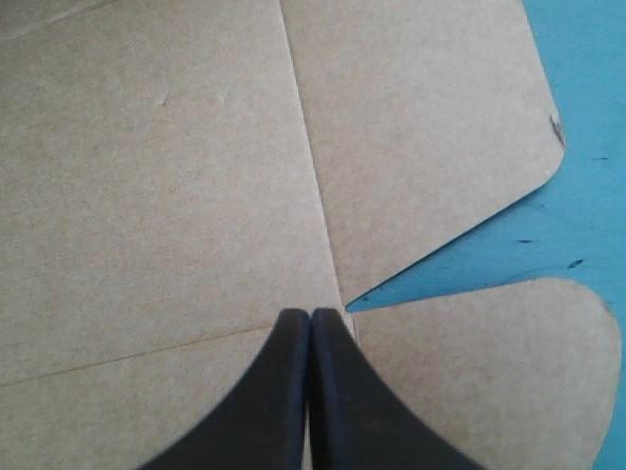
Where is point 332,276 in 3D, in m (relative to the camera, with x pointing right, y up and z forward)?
(0.008, -0.017, 0.217)

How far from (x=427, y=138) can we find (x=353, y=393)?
0.150 m

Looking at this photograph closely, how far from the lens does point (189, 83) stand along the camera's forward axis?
0.809 feet

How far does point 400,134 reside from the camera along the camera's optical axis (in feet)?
0.712

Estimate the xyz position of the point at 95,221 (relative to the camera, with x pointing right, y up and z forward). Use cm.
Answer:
(-10.5, 0.6, 25.1)

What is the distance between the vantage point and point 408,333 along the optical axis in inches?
8.05

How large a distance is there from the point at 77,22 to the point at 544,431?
0.930 ft

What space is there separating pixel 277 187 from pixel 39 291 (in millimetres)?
130

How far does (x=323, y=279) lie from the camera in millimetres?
218

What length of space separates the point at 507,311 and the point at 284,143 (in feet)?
0.374

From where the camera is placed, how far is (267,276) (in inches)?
8.85

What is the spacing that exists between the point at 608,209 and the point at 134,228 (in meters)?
0.199

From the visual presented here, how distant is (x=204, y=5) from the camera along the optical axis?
0.250 m

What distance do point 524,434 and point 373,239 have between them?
3.45 inches

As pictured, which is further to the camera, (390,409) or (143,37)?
(143,37)

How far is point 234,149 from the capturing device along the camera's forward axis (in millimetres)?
236

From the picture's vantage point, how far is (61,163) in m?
0.260

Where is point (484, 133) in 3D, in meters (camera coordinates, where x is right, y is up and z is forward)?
(0.069, 0.041, 0.209)

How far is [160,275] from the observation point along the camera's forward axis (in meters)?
0.238
